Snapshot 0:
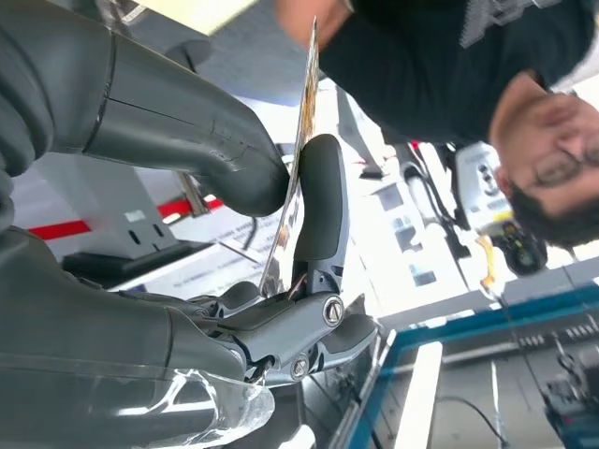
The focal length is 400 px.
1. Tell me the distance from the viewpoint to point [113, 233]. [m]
1.11 meters.
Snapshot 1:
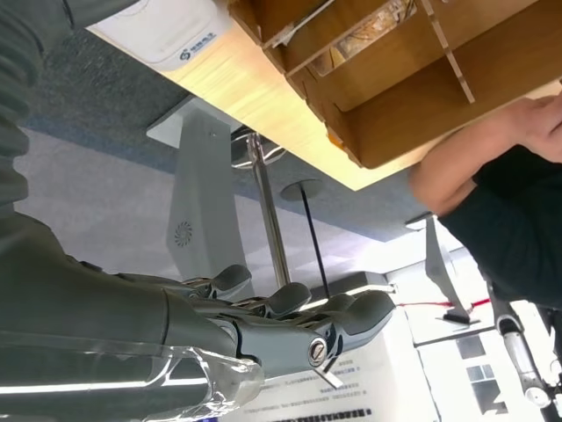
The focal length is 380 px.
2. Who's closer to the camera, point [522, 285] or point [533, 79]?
Point [533, 79].
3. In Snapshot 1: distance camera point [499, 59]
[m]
0.29 meters.
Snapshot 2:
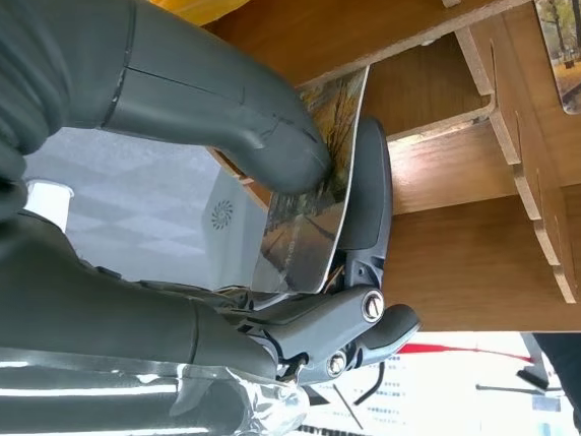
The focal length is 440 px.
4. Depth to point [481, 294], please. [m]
0.20 meters.
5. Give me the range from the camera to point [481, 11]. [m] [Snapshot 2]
0.10 meters.
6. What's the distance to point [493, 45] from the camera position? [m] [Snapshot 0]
0.72 meters.
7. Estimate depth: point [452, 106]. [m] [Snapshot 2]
0.12 meters.
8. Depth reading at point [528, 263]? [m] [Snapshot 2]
0.19 meters.
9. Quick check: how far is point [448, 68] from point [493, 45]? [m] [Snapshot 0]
0.09 meters.
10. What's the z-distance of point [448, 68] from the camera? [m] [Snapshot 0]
0.71 meters.
